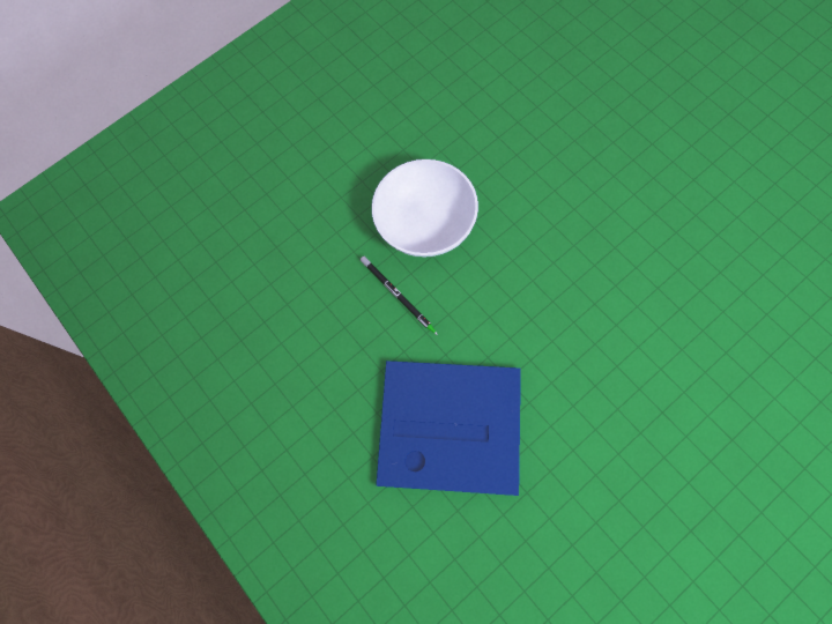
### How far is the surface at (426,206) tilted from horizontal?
0°

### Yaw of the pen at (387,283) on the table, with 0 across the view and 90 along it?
47°

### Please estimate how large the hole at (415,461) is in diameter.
0.9 inches

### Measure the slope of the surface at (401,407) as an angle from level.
0°

